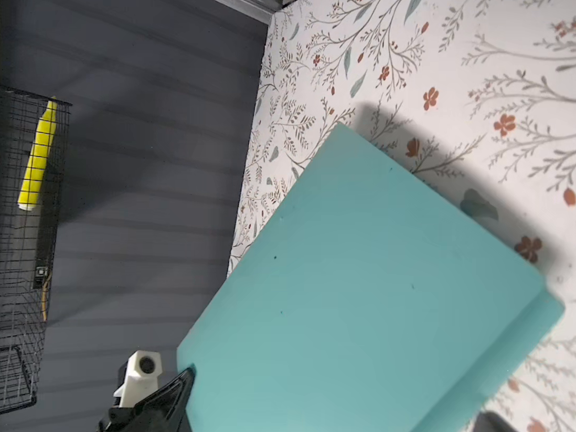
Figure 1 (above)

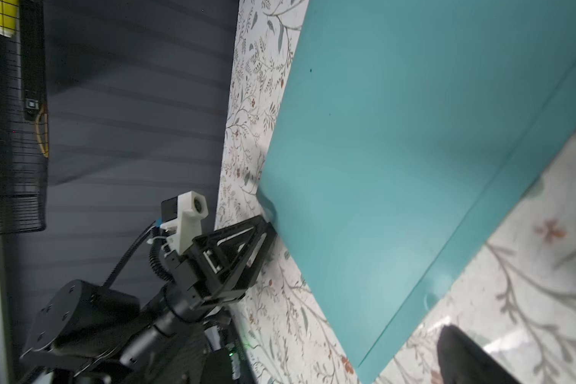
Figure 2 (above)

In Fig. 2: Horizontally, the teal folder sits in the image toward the right.
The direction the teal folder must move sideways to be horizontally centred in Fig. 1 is left.
